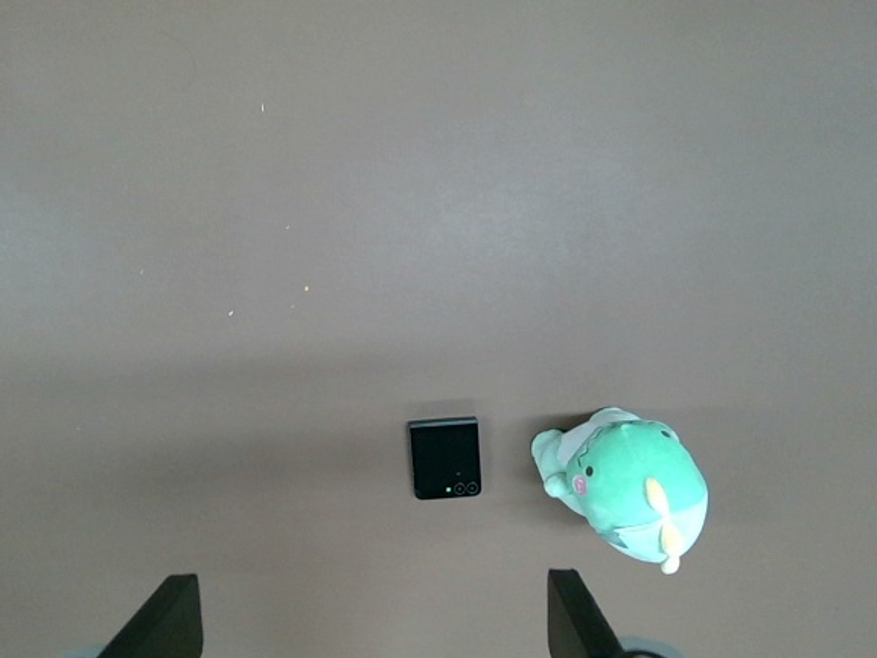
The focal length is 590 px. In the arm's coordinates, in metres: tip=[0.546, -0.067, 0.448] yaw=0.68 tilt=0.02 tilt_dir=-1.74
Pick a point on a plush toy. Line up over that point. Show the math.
Plush toy: at (625, 471)
Where the gripper would land: (405, 368)
Offset right in the picture ≈ 0.169 m
Offset up in the picture ≈ -0.058 m
Picture right, in the arm's axes = (cos(yaw), sin(yaw)) = (cos(0.68), sin(0.68)) = (0.778, 0.629)
Picture up, in the arm's axes = (-sin(yaw), cos(yaw)) = (-0.629, 0.778)
Move = offset right · picture right + offset up · picture up = 0.169 · (0.778, 0.629) + (-0.058) · (-0.629, 0.778) = (0.168, 0.061) m
New position = tip + move = (0.546, -0.067) + (0.168, 0.061) = (0.714, -0.006) m
Distance to move = √(0.168² + 0.061²) = 0.179 m
Already lined up (within 0.02 m)? 0.179 ≥ 0.02, so no
